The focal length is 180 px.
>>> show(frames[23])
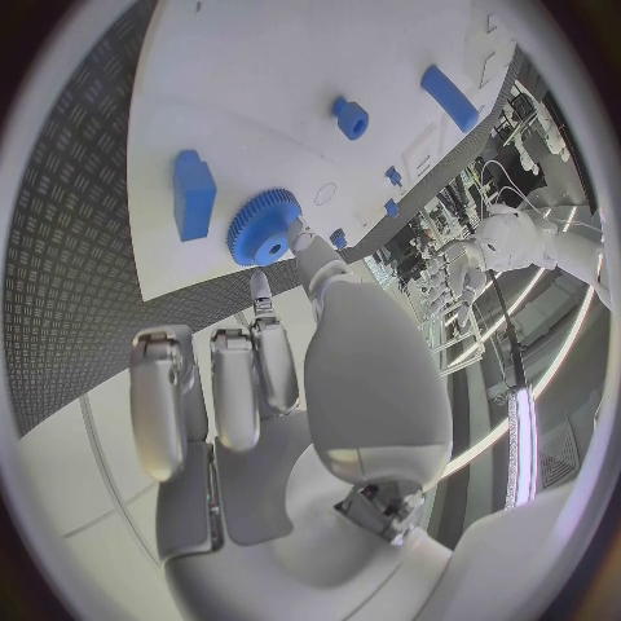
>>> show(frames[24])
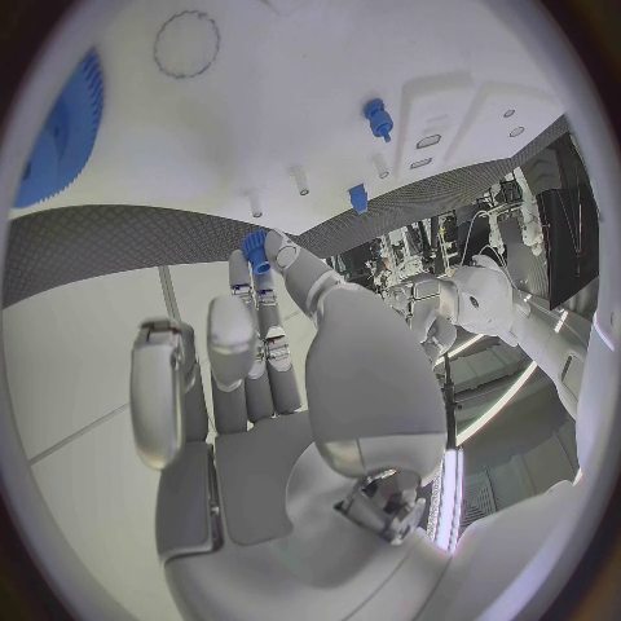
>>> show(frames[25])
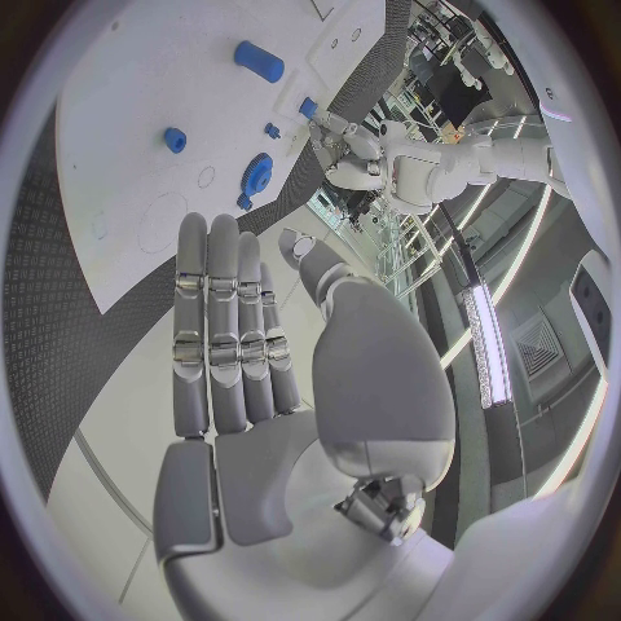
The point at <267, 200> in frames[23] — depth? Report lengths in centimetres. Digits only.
10.2

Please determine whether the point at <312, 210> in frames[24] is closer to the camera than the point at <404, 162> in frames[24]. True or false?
false

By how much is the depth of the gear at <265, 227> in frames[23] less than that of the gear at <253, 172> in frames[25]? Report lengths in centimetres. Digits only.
11.5

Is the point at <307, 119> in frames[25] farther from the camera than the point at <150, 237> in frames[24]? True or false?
true

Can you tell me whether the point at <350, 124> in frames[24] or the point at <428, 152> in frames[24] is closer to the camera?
point at <350, 124> in frames[24]

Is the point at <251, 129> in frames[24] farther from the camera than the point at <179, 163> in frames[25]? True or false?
false

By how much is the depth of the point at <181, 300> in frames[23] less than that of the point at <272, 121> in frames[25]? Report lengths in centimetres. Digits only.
3.7

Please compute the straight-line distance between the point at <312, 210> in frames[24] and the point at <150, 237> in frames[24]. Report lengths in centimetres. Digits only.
19.3

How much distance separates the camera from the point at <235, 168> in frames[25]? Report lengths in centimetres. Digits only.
19.7

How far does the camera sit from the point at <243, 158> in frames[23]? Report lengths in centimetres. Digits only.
7.3

